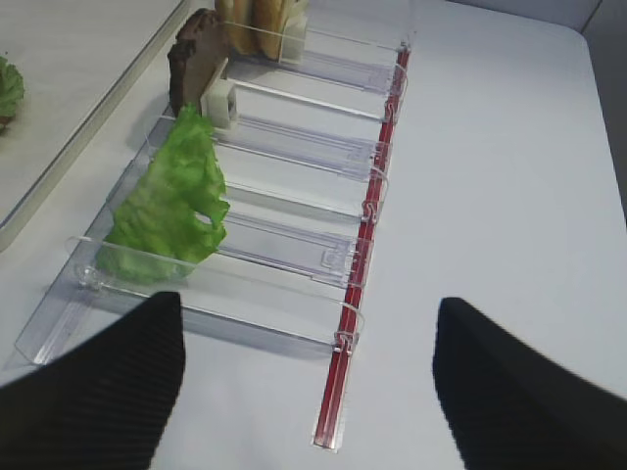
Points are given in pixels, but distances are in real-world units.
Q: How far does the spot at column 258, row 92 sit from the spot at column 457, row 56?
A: Around 219 millimeters, point to point.
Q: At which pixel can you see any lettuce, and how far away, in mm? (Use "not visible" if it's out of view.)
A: column 171, row 201, 280 millimeters
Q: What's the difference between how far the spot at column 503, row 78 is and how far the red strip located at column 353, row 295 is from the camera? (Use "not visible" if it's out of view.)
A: 168 millimeters.
